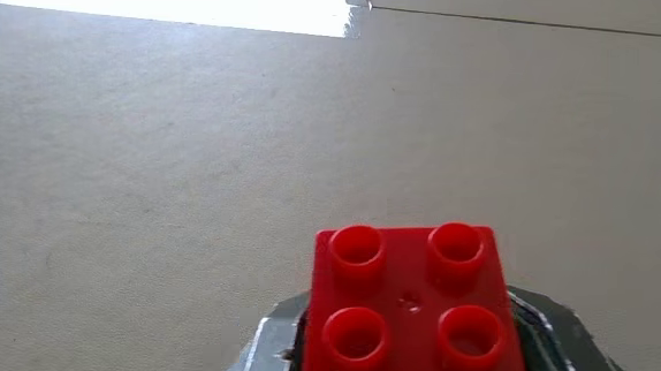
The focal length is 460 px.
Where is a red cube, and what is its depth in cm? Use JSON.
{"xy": [409, 333], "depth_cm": 6.7}
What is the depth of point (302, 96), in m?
0.162
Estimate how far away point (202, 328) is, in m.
0.104
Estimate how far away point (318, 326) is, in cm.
6.9
